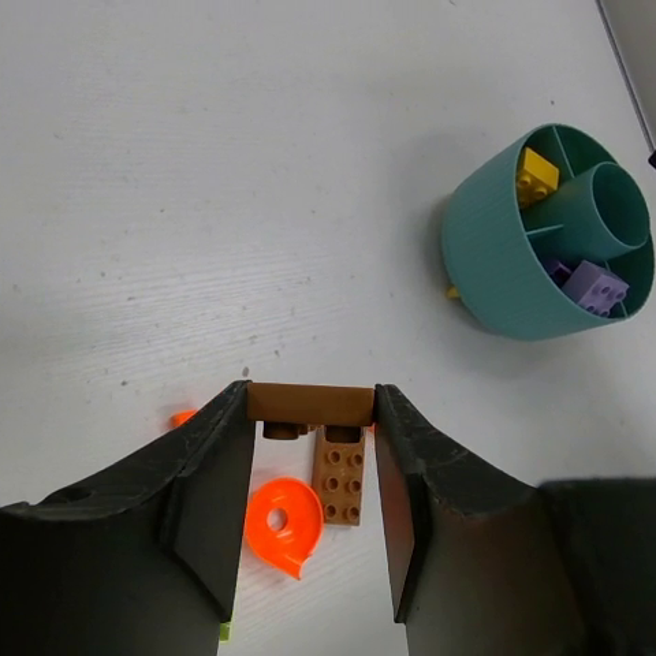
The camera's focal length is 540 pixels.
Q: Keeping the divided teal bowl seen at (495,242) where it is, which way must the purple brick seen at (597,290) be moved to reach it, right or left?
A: left
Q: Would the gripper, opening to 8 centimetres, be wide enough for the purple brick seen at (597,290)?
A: yes
